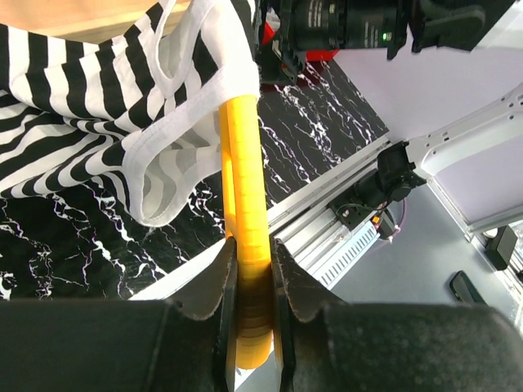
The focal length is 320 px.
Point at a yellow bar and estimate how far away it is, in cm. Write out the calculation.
Pixel: (255, 293)
Endpoints: (239, 97), (257, 366)
Size in pixels = √((257 − 239)² + (366 − 97)²) = 270 px
Real size ≈ 9.9 cm
Distance = focal length × real size ÷ size in pixels = 320 × 9.9 ÷ 270 = 11.7 cm
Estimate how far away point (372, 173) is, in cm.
64.5
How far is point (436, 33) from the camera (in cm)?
30.3
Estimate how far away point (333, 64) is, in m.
0.875
